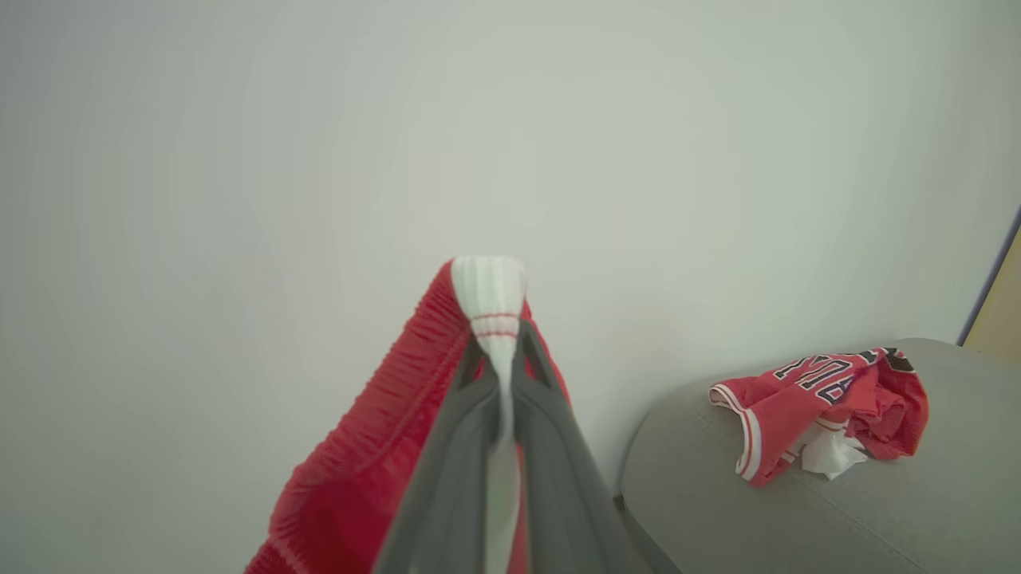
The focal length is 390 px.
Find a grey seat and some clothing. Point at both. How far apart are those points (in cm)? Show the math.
Grey seat: pixel (920, 513), depth ≈ 36.6 cm
Clothing: pixel (834, 397), depth ≈ 40.1 cm
Difference across the image ≈ 13.3 cm
Depth difference = 40.1 - 36.6 = 3.5 cm
Total distance = sqrt(difference across the image^2 + depth difference^2) = sqrt(13.3^2 + 3.5^2) = 13.8 cm
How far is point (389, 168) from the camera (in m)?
0.375
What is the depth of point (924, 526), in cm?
35.3
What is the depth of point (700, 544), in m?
0.501
